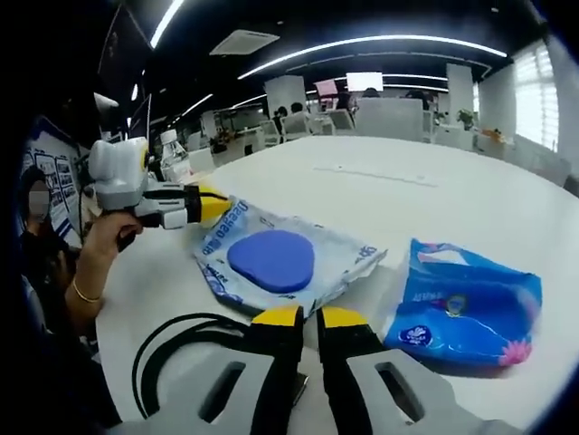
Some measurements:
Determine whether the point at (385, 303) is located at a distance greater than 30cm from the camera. No.
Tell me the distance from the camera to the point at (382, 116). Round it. About 102cm from the camera.
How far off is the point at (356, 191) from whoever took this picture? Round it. Around 38cm.
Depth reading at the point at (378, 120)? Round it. Somewhere near 105cm.
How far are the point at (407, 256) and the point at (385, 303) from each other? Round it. Around 7cm.
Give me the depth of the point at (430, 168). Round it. I'd say 38cm.
